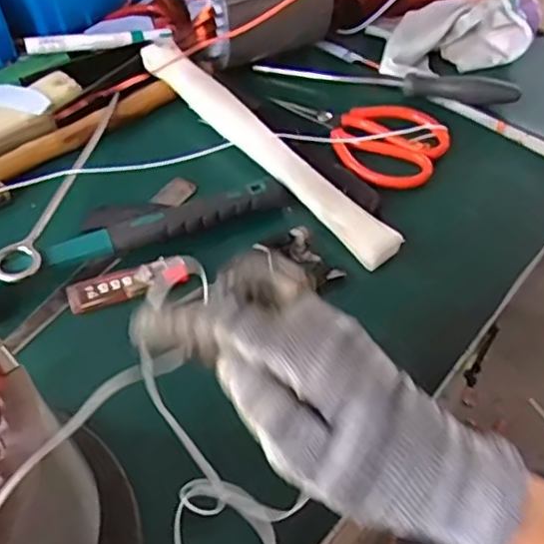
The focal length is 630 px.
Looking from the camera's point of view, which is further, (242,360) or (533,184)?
(533,184)

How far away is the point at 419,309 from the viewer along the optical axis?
1.677 ft

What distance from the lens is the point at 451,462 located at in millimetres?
228

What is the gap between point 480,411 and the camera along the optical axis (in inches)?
45.53

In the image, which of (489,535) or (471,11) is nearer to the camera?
(489,535)

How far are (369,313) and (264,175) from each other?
0.144 metres

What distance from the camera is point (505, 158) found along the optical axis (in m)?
0.534

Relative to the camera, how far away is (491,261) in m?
0.504

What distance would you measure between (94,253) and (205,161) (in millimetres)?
135

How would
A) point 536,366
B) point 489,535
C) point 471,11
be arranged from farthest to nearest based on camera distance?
1. point 536,366
2. point 471,11
3. point 489,535

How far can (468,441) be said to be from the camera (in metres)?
0.244

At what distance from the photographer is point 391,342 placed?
20.29 inches

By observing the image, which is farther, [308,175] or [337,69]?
[337,69]

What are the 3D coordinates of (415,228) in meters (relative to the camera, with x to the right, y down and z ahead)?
(0.117, -0.036, 0.508)

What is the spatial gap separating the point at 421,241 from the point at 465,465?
0.973ft

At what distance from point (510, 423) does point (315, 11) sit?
0.877 m

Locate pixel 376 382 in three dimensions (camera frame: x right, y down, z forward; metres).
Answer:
(0.039, 0.041, 0.233)

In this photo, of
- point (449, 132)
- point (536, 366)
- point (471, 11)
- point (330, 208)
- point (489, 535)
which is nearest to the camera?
point (489, 535)

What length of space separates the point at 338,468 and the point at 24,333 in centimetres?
30.2

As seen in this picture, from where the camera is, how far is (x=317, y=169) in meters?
0.517

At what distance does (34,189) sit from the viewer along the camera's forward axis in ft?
1.721

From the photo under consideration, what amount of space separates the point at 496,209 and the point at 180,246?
258mm

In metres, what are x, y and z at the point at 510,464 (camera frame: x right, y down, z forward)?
(0.091, 0.074, 0.236)
